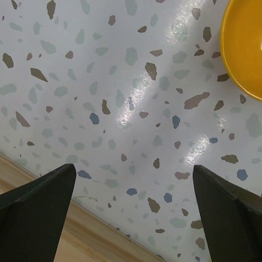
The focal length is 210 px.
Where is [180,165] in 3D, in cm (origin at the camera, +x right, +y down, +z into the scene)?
(6.3, 4.4, 26.8)

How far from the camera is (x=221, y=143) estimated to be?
0.800 feet

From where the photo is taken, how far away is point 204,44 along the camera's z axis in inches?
8.47

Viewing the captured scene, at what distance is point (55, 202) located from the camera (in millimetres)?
116

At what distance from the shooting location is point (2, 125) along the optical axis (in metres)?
0.32

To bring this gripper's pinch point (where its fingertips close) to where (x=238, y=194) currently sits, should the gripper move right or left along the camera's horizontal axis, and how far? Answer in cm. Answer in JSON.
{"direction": "right", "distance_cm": 4.4}

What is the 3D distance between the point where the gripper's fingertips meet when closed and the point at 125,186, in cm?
16.3

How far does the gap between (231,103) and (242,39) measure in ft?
0.23

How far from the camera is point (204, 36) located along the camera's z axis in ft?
0.70

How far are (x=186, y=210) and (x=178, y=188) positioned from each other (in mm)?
38

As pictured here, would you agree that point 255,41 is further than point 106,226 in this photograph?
No

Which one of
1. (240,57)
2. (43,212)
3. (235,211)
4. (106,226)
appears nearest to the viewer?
(235,211)

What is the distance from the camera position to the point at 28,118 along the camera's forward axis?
0.31m

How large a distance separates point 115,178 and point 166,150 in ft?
0.28

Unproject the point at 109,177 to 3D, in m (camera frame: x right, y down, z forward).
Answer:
(-0.030, 0.066, 0.303)

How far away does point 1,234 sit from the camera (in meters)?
0.07

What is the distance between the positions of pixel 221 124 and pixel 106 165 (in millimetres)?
161

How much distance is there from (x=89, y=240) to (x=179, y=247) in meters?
0.13

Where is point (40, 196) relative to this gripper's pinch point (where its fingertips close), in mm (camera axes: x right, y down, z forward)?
(-43, 5, -49)

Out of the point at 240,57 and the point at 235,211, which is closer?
the point at 235,211

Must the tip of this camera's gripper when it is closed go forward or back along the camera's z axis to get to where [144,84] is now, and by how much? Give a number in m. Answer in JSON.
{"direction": "forward", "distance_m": 0.098}

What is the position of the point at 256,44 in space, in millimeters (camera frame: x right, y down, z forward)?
(115, -79, 186)

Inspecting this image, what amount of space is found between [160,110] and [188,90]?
3.9cm

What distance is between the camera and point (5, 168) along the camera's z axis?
12.79 inches

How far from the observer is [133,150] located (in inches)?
10.98

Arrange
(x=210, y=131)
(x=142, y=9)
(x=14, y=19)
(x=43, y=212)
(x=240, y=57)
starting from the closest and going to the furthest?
(x=43, y=212)
(x=240, y=57)
(x=142, y=9)
(x=210, y=131)
(x=14, y=19)

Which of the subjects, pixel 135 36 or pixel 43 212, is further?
pixel 135 36
